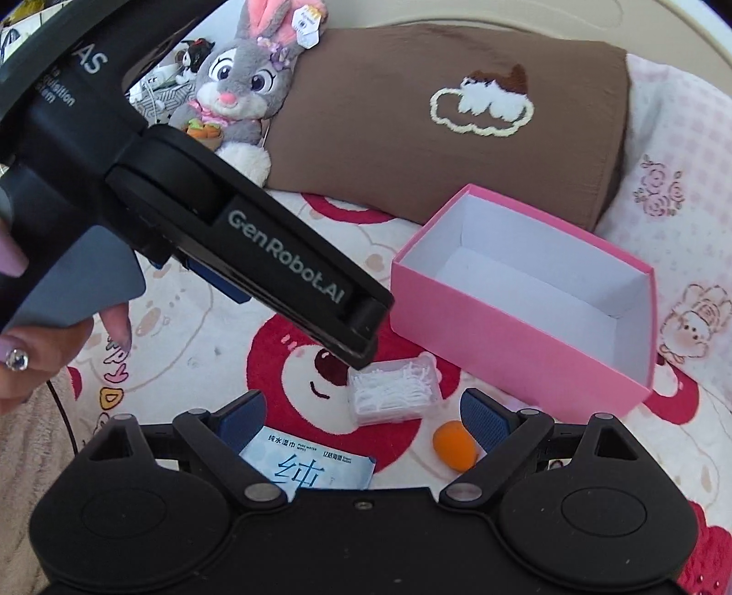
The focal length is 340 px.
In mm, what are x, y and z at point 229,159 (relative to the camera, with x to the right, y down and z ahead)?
(-244, -291, 549)

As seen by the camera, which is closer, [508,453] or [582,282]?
[508,453]

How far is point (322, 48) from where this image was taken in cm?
51.4

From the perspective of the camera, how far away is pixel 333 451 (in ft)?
0.97

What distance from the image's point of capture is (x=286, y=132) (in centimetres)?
57.0

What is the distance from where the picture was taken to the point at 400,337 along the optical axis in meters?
0.40

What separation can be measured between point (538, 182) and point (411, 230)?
0.22 meters

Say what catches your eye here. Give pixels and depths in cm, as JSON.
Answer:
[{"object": "empty pink box", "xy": [503, 339], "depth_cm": 29.6}, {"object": "orange sponge egg", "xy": [455, 444], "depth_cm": 29.0}, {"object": "brown pillow", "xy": [435, 115], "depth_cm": 41.9}, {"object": "grey bunny plush", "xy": [243, 92], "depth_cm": 50.4}]

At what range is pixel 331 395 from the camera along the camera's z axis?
1.156ft

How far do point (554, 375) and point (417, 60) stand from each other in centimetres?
49.0

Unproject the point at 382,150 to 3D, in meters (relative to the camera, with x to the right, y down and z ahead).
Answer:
(0.032, -0.260, 0.486)

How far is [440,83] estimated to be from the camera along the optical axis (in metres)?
0.40

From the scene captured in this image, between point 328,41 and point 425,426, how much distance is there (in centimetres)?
69.0

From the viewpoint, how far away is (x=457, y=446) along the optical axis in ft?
0.95

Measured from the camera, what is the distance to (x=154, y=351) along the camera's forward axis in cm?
37.7

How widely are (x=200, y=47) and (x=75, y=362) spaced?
1.36 metres

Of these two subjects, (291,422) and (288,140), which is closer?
(291,422)

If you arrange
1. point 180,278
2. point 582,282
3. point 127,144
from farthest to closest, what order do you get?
1. point 180,278
2. point 582,282
3. point 127,144
